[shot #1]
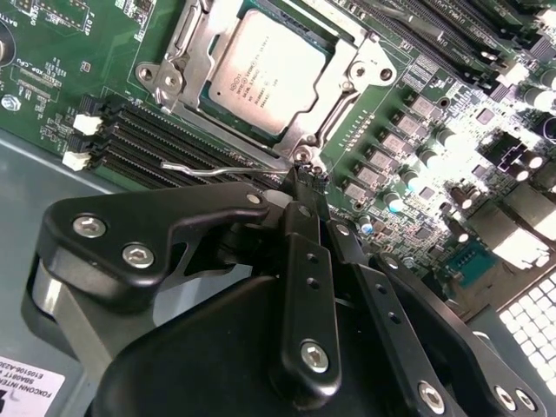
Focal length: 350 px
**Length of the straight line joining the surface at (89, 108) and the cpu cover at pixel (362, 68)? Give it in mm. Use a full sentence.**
Going straight from the surface at (89, 108) to the cpu cover at pixel (362, 68) covers 120 mm.

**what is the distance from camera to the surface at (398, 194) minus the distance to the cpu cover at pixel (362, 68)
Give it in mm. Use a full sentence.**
The front-to-back separation from the cpu cover at pixel (362, 68) back to the surface at (398, 194) is 34 mm.

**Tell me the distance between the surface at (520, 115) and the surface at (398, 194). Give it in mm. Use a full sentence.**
The segment joining the surface at (520, 115) and the surface at (398, 194) has a length of 67 mm.

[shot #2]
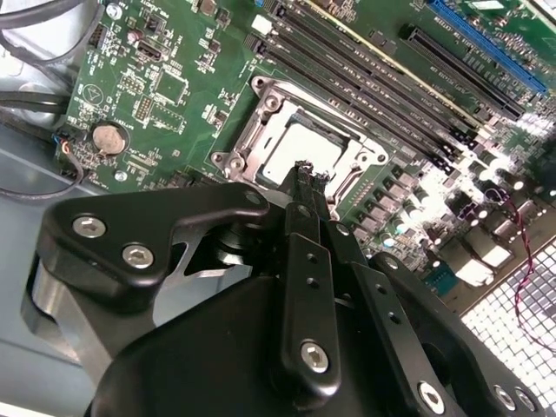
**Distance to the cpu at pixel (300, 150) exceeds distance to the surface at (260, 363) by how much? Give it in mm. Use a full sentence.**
The distance from the camera to the cpu at pixel (300, 150) exceeds that to the surface at (260, 363) by 153 mm.

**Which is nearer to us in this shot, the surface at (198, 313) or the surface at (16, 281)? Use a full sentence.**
Weighing the surface at (198, 313) against the surface at (16, 281) for camera distance, the nearer is the surface at (198, 313).

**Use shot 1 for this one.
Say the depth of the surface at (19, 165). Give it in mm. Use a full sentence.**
The estimated depth of the surface at (19, 165) from the camera is 171 mm.

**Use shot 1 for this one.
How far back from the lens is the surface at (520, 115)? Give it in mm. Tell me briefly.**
The camera depth at the surface at (520, 115) is 164 mm.

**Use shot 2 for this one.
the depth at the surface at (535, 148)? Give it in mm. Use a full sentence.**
The z-distance from the camera to the surface at (535, 148) is 229 mm.

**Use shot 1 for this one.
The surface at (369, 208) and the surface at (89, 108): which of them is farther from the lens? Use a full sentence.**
Of the surface at (369, 208) and the surface at (89, 108), the more distant from the viewpoint is the surface at (369, 208).

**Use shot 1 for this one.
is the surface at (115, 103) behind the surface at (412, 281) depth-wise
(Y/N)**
Y.

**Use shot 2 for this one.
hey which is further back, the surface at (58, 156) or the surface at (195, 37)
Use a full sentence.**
As for the surface at (58, 156) and the surface at (195, 37), the farther away is the surface at (58, 156).

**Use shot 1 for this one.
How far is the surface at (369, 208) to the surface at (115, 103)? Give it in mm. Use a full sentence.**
A straight line from the surface at (369, 208) to the surface at (115, 103) would be 139 mm long.

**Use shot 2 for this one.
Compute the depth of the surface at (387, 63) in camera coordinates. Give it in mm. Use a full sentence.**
Along the camera's viewing axis, the surface at (387, 63) is 200 mm out.

